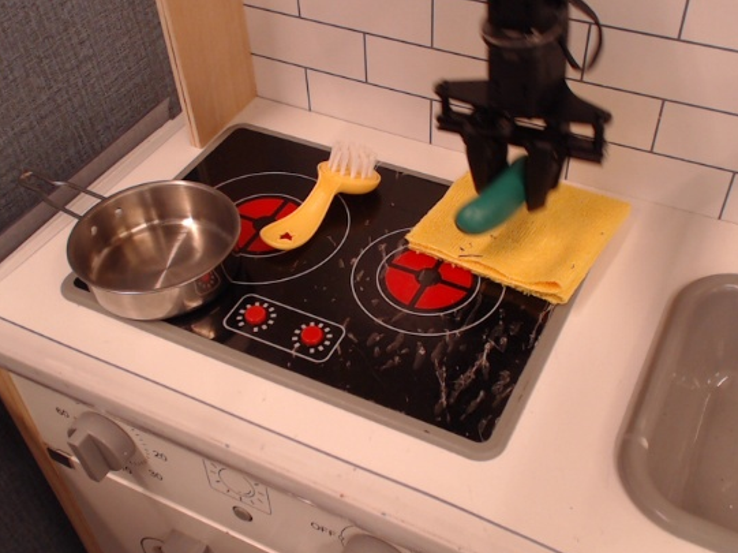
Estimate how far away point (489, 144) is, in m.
0.48
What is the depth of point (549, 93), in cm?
45.8
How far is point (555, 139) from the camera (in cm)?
45.4
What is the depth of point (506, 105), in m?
0.45
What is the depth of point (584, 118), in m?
0.44
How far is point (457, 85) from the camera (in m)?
0.47
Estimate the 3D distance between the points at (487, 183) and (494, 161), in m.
0.01
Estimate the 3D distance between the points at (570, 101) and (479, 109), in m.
0.05
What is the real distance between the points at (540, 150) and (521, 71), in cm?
4.7
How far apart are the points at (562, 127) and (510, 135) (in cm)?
3.1
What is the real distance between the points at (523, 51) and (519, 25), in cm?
1.3
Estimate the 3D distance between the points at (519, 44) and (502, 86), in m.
0.03
